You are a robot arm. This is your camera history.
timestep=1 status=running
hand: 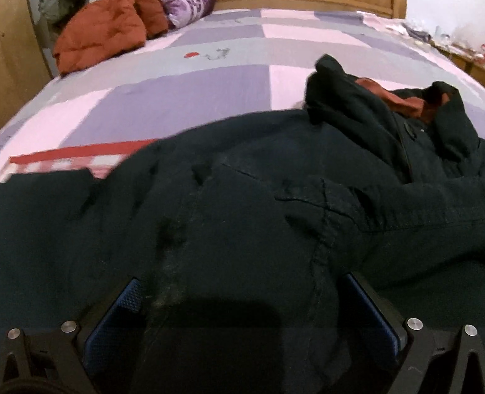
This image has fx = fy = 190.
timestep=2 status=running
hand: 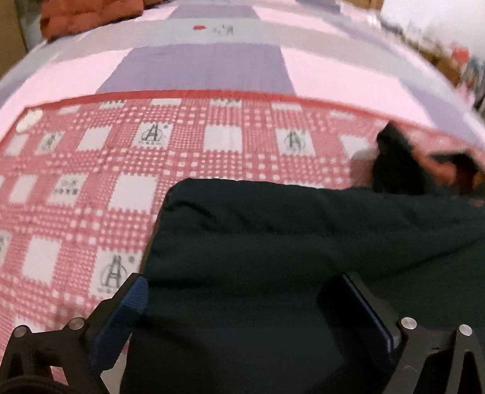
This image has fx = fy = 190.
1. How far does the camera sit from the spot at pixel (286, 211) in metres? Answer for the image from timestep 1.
0.103 meters
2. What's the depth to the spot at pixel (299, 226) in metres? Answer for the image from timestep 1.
0.100 meters
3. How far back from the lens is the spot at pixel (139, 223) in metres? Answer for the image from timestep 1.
0.106 meters
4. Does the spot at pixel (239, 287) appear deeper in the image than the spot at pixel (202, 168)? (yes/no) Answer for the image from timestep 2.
no
